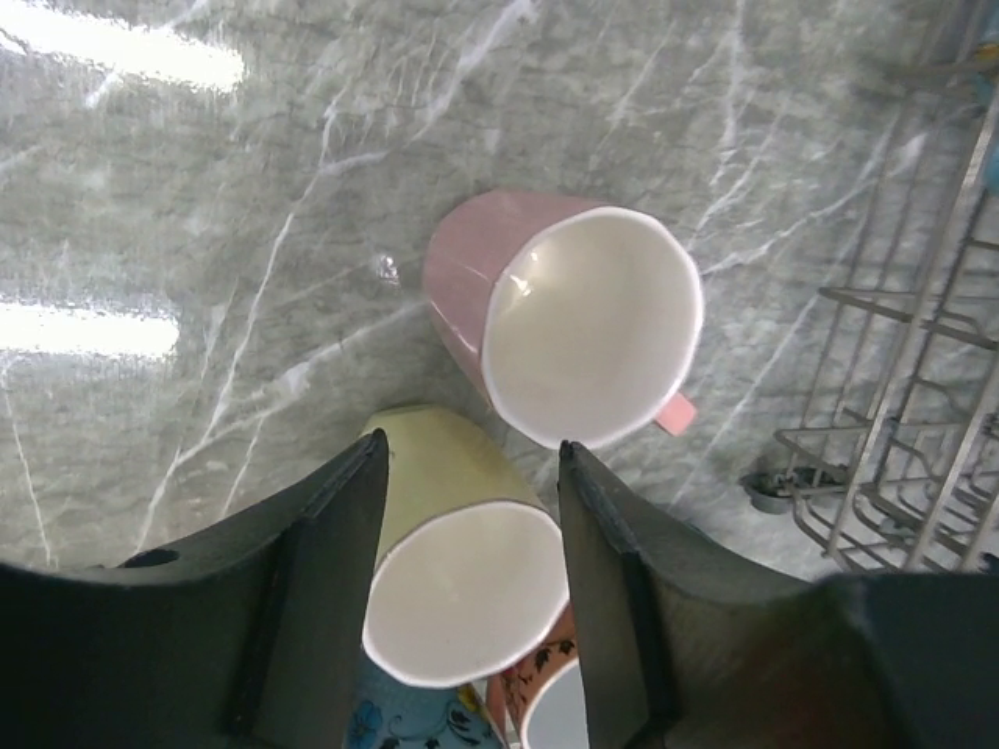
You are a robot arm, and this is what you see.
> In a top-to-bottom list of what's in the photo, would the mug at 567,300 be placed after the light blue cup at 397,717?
no
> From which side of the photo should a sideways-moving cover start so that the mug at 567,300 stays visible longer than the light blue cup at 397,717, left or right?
left
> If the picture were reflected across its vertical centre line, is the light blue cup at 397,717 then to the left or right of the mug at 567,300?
right
